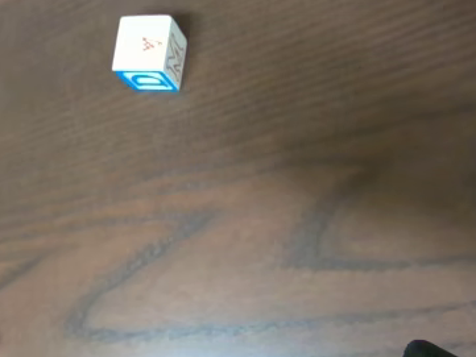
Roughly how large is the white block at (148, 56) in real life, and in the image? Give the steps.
Actual size: about 3.8 cm
Edge pixels: (144, 89), (155, 16)
Size in the image = sqrt((155 - 144)^2 + (89 - 16)^2) = 74 px
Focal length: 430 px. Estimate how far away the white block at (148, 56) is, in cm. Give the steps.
Distance from the camera = focal length * actual size / size in the image = 430 * 3.8 / 74 = 22.1 cm
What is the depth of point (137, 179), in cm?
25.0
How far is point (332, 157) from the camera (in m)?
0.216
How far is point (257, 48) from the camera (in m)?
0.234
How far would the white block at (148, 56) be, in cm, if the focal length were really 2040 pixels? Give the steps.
Distance from the camera = focal length * actual size / size in the image = 2040 * 3.8 / 74 = 104.8 cm
